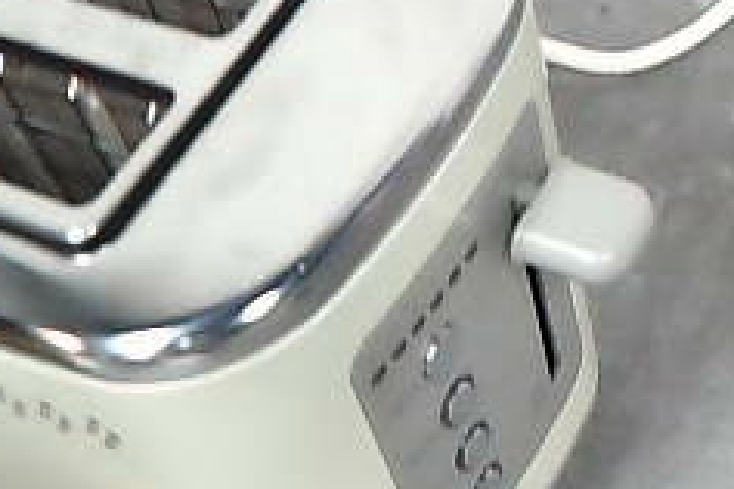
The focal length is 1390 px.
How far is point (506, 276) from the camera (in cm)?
34.0
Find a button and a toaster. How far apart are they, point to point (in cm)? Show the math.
Button: pixel (580, 221), depth ≈ 32.1 cm
Toaster: pixel (137, 233), depth ≈ 28.8 cm
Offset across the image ≈ 9.7 cm
Depth offset = 32.1 − 28.8 = 3.3 cm
Total distance = √(offset across the image² + depth offset²) = √(9.7² + 3.3²) = 10.2 cm
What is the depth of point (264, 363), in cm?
28.1
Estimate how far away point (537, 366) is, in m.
0.38
